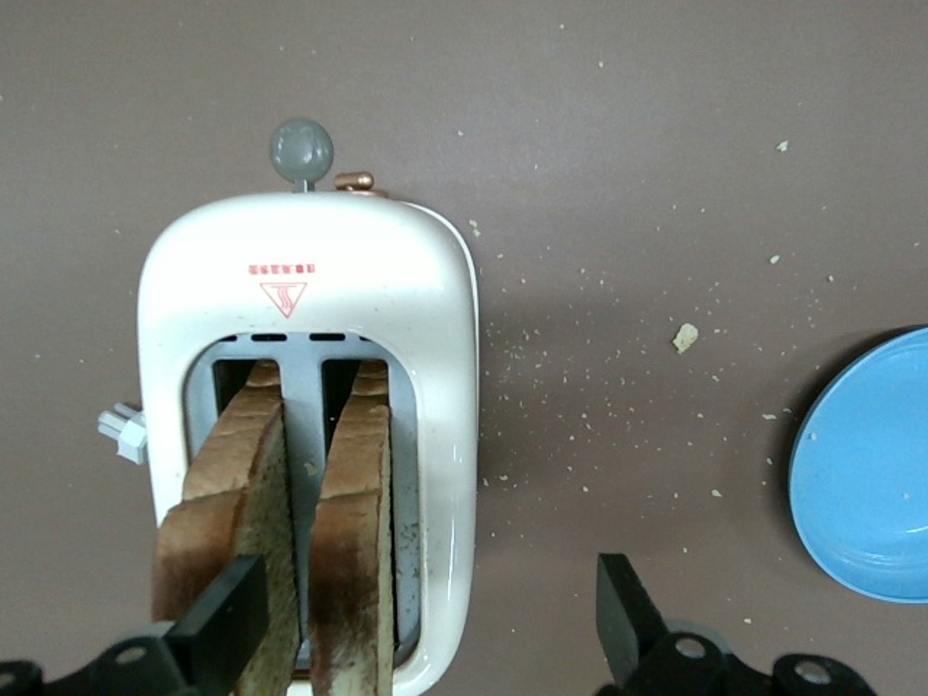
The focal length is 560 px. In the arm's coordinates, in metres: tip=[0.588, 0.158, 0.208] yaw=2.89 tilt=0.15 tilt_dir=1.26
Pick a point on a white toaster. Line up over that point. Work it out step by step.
White toaster: at (421, 292)
Where the gripper would land: (443, 481)
Offset right in the picture ≈ -0.007 m
Offset up in the picture ≈ 0.074 m
Picture right, in the arm's axes = (cos(yaw), sin(yaw)) = (cos(2.89), sin(2.89)) = (-0.969, 0.249)
Picture up, in the arm's axes = (-sin(yaw), cos(yaw)) = (-0.249, -0.969)
Move = offset right * picture right + offset up * picture up = -0.007 * (-0.969, 0.249) + 0.074 * (-0.249, -0.969) = (-0.012, -0.073) m
New position = tip + move = (0.588, 0.158) + (-0.012, -0.073) = (0.576, 0.085) m
Distance to move = sqrt((-0.012)^2 + (-0.073)^2) = 0.074 m
Already lined up (within 0.02 m)? 0.074 >= 0.02, so no
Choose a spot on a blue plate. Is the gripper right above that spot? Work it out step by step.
Blue plate: at (872, 479)
Where the gripper would land: (443, 481)
Offset right in the picture ≈ 0.289 m
Offset up in the picture ≈ -0.081 m
Picture right, in the arm's axes = (cos(yaw), sin(yaw)) = (cos(2.89), sin(2.89)) = (-0.969, 0.249)
Picture up, in the arm's axes = (-sin(yaw), cos(yaw)) = (-0.249, -0.969)
Move = offset right * picture right + offset up * picture up = 0.289 * (-0.969, 0.249) + (-0.081) * (-0.249, -0.969) = (-0.260, 0.150) m
New position = tip + move = (0.588, 0.158) + (-0.260, 0.150) = (0.328, 0.308) m
Distance to move = sqrt((-0.260)^2 + 0.150^2) = 0.300 m
Lined up (within 0.02 m)? 0.300 >= 0.02, so no
